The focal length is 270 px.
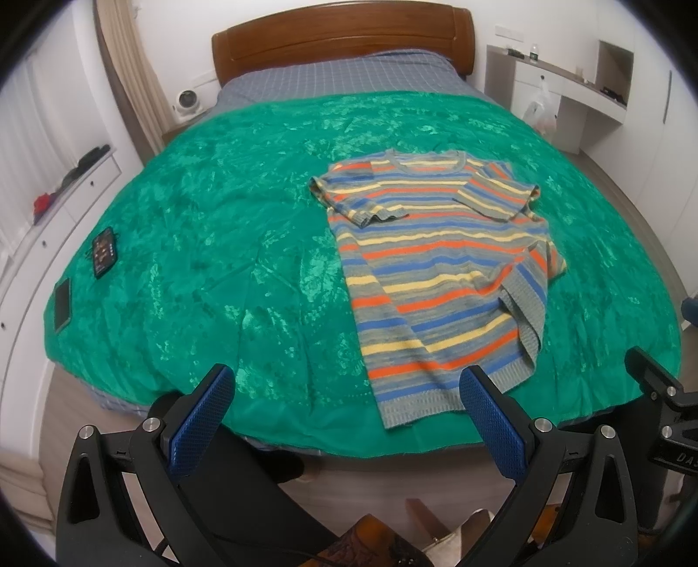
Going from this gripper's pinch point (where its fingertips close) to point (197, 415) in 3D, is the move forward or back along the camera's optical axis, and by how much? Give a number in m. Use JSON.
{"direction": "back", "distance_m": 0.055}

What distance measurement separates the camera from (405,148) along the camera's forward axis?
1.842 feet

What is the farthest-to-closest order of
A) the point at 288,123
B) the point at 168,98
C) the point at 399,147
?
1. the point at 168,98
2. the point at 288,123
3. the point at 399,147

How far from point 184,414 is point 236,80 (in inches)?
82.57

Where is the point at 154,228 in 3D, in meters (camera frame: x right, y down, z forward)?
(-0.442, -0.139, 0.492)

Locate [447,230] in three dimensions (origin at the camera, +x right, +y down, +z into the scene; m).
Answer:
(0.147, -0.087, 0.369)

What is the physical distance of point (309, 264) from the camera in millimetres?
365

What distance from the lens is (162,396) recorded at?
0.942 ft

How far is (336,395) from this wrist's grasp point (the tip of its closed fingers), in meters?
0.172

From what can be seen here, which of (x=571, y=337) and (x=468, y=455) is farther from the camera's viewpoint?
(x=468, y=455)

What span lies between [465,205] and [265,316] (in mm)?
365

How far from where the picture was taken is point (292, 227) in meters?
0.420

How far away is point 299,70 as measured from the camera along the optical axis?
1.249m

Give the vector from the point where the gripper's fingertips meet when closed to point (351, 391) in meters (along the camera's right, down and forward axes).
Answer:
(0.006, 0.077, 0.149)

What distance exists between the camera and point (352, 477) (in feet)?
2.063

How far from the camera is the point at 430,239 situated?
1.173 feet

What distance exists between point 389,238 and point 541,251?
0.209m

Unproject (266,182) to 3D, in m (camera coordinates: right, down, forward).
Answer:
(-0.169, -0.224, 0.518)

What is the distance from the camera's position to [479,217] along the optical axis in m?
0.393

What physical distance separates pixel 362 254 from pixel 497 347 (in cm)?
20.9

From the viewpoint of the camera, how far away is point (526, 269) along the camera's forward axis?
266 millimetres

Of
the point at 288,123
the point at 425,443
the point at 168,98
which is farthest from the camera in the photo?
the point at 168,98

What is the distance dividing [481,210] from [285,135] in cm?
60.2

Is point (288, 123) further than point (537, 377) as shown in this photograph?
Yes

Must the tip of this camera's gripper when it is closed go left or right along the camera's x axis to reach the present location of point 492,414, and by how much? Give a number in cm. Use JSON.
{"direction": "right", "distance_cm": 5.2}

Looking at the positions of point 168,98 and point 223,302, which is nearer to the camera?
point 223,302

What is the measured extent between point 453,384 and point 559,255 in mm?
247
